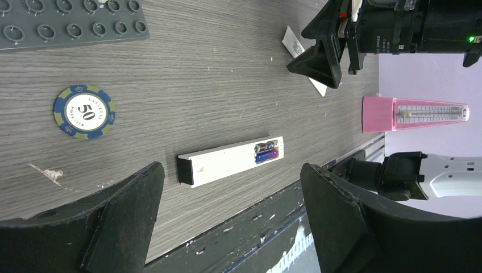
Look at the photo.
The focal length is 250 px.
In which lateral direction, left or right, does the poker chip sit relative to the gripper?

left

What's the depth to the blue-purple battery at [270, 154]?

310 millimeters

What's the remaining forward stroke to the poker chip?

50 millimeters

The gripper must shift which way to line up with the blue-purple battery at [270, 154], left or right?

right

